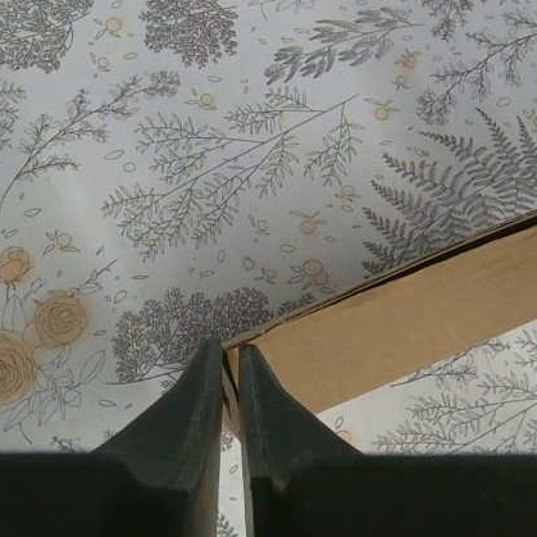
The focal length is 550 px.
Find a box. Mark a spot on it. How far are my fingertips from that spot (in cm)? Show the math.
Where the fingertips would meet: at (234, 353), depth ≈ 14.9 cm
Box: at (445, 303), depth ≈ 17.8 cm
Ahead = object depth − fingertip depth = 17.8 − 14.9 = 2.9 cm
Right of the fingertips ≈ 6.8 cm
Down from the fingertips ≈ -1.3 cm
Total distance = √(ahead² + right² + down²) = √(2.9² + 6.8² + (-1.3)²) = 7.5 cm
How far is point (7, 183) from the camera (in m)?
0.304
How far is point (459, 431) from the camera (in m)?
0.309
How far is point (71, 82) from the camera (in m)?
0.318
